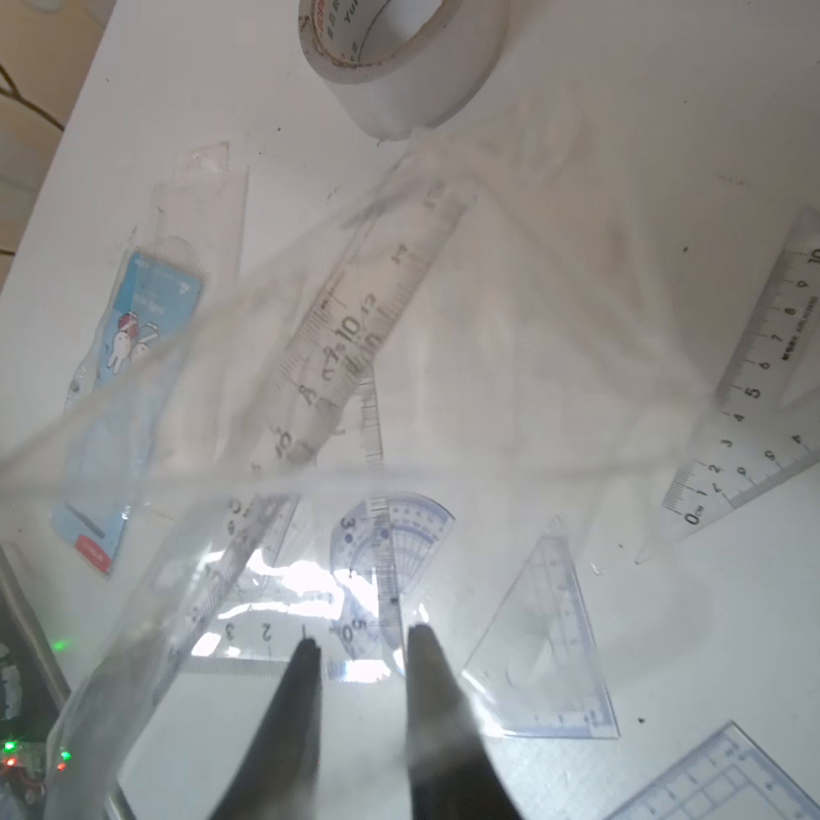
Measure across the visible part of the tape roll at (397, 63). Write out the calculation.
Actual span ≈ 8.9 cm
Edges: (313, 70), (493, 70)
Span in pixels = 493 − 313 = 180 px
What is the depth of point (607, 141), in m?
0.203
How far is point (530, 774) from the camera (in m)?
0.198
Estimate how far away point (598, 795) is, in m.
0.186
